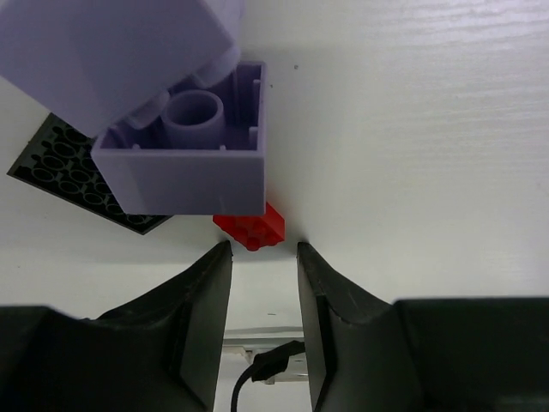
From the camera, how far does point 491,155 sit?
0.337ft

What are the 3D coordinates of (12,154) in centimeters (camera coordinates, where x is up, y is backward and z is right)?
(1.6, -10.3, -8.2)

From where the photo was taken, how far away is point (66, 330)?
4.0 cm

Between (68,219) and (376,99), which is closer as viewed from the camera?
(376,99)

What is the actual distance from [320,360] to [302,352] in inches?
6.79

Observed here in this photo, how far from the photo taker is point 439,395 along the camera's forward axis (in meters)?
0.029

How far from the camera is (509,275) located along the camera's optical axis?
0.549 feet

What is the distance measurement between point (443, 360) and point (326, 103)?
0.233ft

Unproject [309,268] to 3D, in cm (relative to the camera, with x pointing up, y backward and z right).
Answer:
(-2.0, -10.7, 1.0)

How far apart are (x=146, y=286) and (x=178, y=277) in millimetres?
97

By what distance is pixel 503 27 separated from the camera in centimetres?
7.2

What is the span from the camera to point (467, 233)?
0.137m

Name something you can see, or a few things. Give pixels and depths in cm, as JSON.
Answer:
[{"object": "black plate", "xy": [73, 175], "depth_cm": 10.8}, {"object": "small red brick", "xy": [251, 228], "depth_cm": 11.9}, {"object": "lavender brick", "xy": [184, 163], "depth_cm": 6.5}]

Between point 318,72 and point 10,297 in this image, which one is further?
point 10,297

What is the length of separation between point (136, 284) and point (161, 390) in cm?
12.7

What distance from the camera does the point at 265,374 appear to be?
0.252 metres

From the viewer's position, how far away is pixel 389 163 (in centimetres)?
10.6

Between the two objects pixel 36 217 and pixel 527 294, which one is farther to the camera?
pixel 527 294
